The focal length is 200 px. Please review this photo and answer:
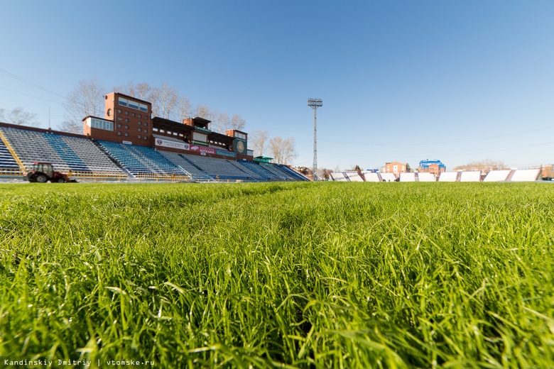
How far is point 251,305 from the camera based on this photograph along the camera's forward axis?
2.72 feet

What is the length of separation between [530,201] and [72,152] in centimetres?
3776

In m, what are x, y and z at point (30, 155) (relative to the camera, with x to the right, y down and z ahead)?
(-28.00, -3.34, 22.72)

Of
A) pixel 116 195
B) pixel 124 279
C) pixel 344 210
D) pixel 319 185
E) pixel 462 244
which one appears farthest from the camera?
pixel 319 185

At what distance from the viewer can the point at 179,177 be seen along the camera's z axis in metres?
30.0

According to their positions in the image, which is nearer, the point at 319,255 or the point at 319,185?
the point at 319,255

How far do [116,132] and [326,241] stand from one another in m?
39.1

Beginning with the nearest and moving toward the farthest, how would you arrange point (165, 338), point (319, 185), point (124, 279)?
point (165, 338), point (124, 279), point (319, 185)

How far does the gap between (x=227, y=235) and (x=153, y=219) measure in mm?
1369

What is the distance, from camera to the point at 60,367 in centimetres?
57

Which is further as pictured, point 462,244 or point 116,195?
point 116,195

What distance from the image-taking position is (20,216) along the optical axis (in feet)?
8.17

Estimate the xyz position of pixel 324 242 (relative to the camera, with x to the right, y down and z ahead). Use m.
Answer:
(0.34, 0.41, 1.43)

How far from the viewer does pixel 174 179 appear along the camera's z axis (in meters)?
28.7

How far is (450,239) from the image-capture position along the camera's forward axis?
137 centimetres

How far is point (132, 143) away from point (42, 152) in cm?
985

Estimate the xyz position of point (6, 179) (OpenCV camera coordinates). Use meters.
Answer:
(-25.37, -0.50, 18.75)

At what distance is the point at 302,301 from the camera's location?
937 millimetres

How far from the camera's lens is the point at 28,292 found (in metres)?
0.92

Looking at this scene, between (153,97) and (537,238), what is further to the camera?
(153,97)

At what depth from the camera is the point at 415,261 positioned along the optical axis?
3.47ft

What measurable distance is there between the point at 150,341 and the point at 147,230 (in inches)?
68.9

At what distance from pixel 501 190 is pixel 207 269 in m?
7.77
